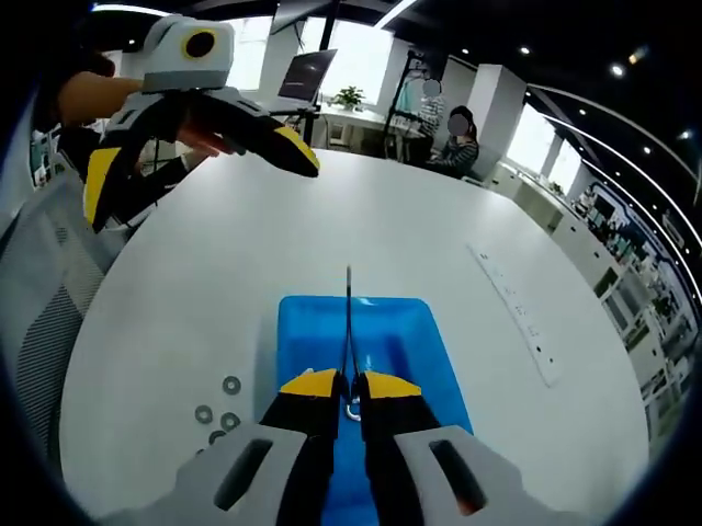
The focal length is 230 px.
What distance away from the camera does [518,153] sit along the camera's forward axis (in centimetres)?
366.4

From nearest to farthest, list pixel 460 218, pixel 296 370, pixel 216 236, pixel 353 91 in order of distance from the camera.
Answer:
pixel 296 370 < pixel 216 236 < pixel 460 218 < pixel 353 91

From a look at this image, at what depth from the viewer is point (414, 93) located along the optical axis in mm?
1425

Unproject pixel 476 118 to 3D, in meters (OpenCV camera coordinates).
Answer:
(2.202, -2.630, 3.037)

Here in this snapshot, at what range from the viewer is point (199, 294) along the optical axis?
0.201m

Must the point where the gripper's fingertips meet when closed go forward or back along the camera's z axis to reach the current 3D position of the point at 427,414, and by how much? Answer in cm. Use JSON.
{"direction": "back", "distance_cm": 5.8}

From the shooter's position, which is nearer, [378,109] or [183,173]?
[183,173]

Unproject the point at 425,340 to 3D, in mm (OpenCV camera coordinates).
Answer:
(61, 61, 180)

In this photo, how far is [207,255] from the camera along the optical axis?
242mm

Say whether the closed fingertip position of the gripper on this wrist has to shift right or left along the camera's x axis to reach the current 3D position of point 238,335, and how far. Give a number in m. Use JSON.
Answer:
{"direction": "left", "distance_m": 0.105}

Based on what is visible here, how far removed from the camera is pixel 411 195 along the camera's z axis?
514mm

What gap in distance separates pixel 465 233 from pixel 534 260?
231 millimetres

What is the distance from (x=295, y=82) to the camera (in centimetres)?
68.1

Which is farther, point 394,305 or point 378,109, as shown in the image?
point 378,109

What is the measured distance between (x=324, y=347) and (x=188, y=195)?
0.367 metres

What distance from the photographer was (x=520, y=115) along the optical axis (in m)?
3.084

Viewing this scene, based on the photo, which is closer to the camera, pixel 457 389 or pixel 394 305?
pixel 457 389

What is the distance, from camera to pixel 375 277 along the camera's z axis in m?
0.279

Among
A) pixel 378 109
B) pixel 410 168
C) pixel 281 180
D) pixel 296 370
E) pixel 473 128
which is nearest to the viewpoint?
pixel 296 370

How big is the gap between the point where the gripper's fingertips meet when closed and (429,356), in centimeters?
7.5

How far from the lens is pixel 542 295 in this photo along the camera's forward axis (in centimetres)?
34.4

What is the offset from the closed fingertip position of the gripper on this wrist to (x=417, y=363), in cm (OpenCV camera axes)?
(5.2, 2.1, 5.7)

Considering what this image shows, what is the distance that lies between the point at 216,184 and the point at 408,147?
2.191 meters

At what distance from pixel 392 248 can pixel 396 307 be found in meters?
0.156

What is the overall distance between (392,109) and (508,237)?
1.536 meters

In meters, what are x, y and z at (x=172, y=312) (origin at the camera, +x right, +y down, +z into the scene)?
(-0.177, 0.045, 0.176)

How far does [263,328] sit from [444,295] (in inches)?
8.66
